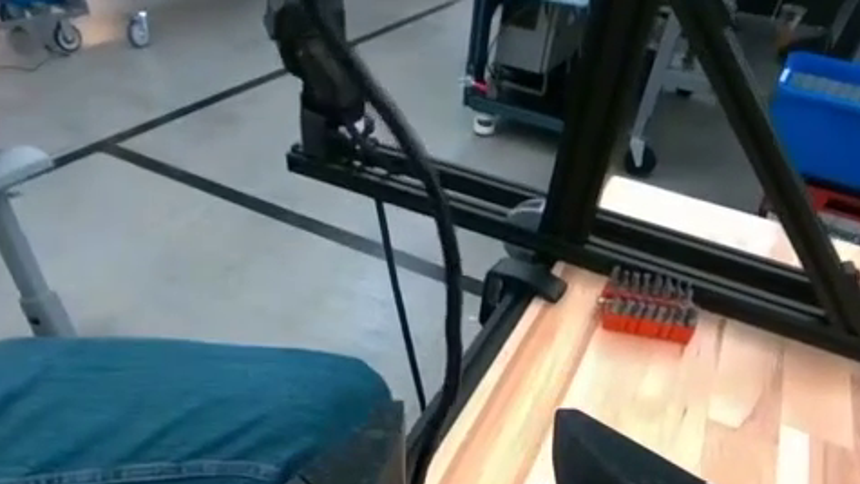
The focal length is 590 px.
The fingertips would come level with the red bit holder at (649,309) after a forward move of 31.3cm.
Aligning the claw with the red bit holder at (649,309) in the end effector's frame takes 15.1cm right and 8.2cm down.
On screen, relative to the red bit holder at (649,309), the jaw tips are lower.
